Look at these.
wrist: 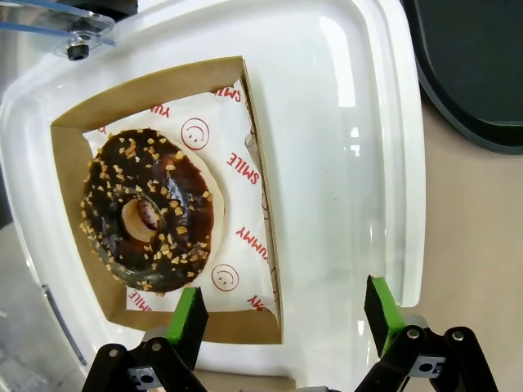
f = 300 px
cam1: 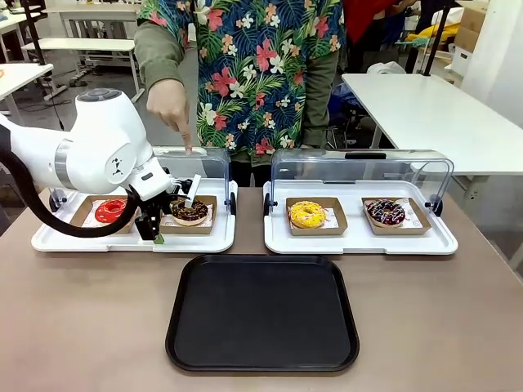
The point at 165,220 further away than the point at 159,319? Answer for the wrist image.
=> no
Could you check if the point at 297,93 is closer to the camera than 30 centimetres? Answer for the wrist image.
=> yes
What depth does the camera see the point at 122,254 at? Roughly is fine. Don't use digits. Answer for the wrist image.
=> fifteen centimetres
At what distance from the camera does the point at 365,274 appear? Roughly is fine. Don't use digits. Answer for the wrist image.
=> sixteen centimetres
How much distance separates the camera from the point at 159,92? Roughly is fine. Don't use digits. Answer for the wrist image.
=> fourteen centimetres
